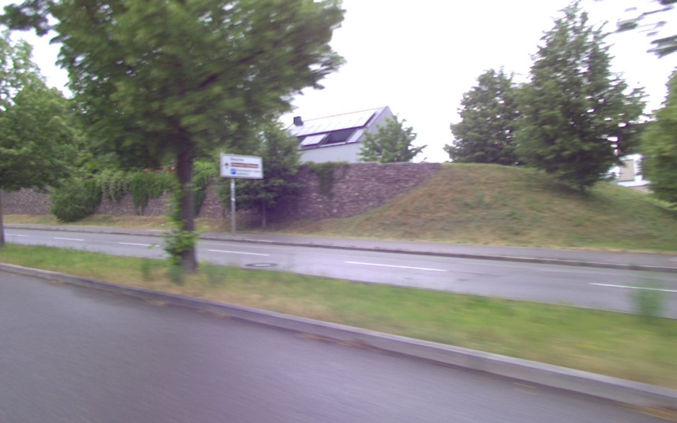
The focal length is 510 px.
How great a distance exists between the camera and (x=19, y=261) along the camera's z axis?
42.0 feet

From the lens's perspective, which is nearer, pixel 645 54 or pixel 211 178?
pixel 645 54

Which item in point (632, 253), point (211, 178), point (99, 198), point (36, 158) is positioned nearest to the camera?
point (632, 253)

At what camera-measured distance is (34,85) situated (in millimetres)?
15911

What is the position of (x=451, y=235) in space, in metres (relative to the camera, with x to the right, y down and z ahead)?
(4.54, 0.93, 20.67)

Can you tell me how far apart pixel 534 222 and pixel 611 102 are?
670cm

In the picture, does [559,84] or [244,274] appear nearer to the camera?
[244,274]

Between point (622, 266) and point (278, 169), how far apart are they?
57.8 ft

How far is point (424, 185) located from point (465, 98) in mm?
10296

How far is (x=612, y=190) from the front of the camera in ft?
91.4

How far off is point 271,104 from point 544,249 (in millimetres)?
11530

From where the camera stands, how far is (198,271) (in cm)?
1023

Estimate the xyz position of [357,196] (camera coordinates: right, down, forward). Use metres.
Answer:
(0.97, -0.74, 25.87)

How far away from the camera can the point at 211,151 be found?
30.2ft

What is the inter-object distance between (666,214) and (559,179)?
6285mm

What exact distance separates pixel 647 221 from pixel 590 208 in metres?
2.82

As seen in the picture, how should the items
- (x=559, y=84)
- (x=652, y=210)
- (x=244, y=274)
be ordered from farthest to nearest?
(x=652, y=210) → (x=559, y=84) → (x=244, y=274)

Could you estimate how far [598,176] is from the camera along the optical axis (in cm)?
2357

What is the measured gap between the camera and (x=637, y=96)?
22.5m

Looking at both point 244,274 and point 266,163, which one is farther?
point 266,163

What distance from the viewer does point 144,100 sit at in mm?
8246

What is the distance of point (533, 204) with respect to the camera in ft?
72.0

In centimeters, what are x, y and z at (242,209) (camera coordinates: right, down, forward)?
(-503, -12, 2685)
